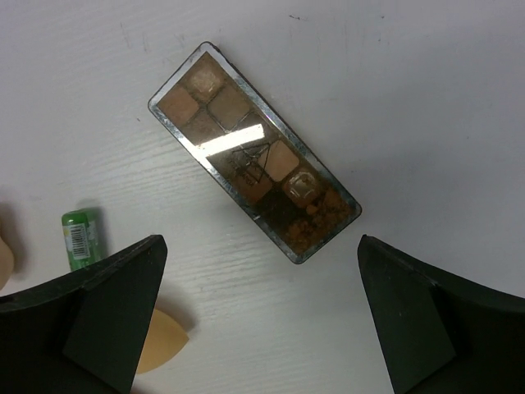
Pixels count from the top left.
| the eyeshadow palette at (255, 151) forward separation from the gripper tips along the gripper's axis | 5.6 cm |
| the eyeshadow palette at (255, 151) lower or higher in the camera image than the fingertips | higher |
